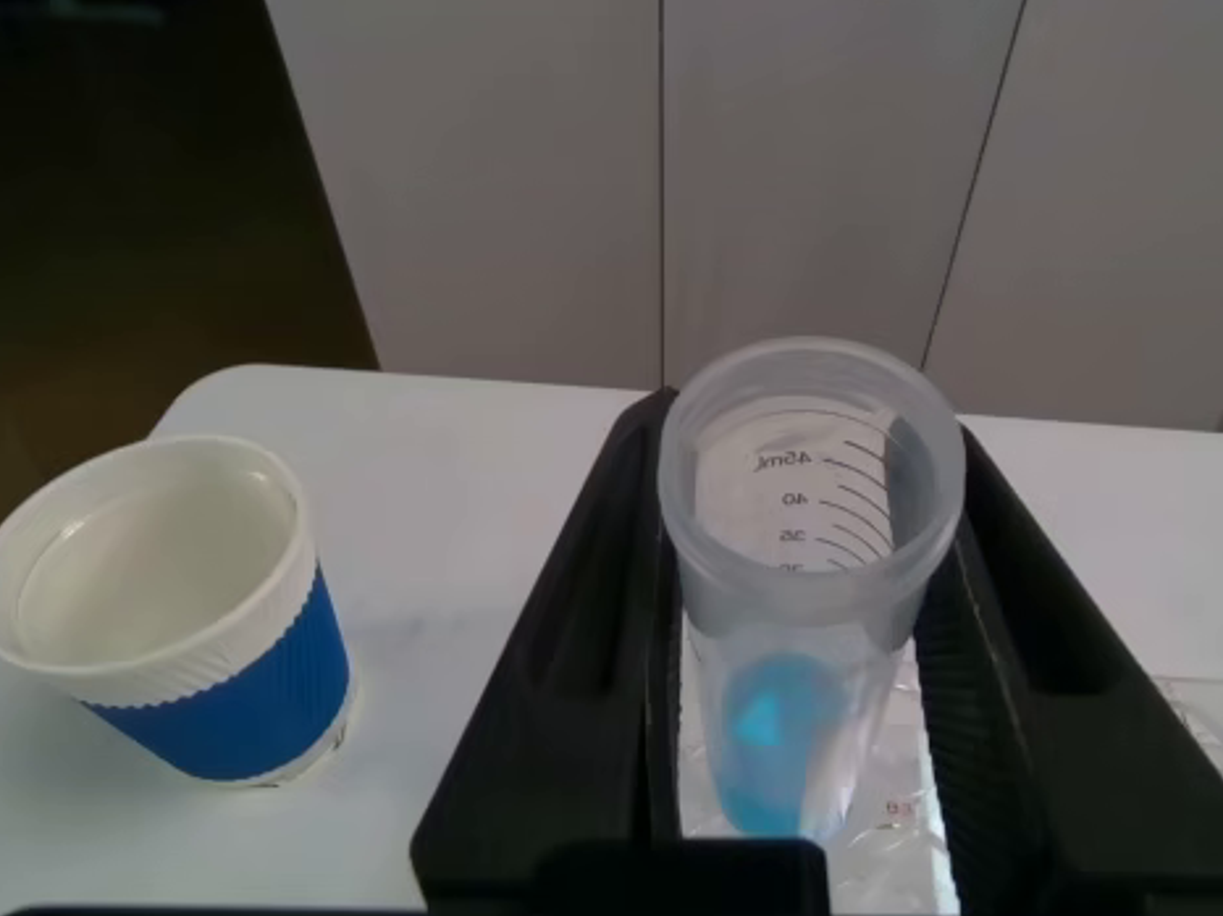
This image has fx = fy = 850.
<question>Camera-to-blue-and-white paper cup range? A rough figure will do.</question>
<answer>about 0.21 meters</answer>
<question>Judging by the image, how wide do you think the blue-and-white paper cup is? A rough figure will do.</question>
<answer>about 0.10 meters</answer>
